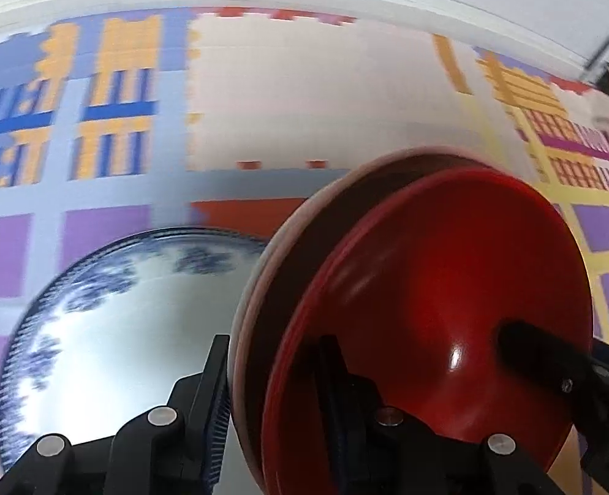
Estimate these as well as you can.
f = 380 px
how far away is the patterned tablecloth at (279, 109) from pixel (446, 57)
Between pixel (446, 57) and the patterned tablecloth at (279, 109), the distance is 9.5 in.
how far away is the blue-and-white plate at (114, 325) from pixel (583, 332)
Between pixel (583, 332) and the blue-and-white plate at (114, 325), the distance is 8.5 in.
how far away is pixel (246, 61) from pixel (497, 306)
Between pixel (497, 306) and pixel (246, 61), the distance is 11.2 in.
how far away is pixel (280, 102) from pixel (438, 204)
Between pixel (438, 204) and pixel (280, 102), the distance is 8.2 in.
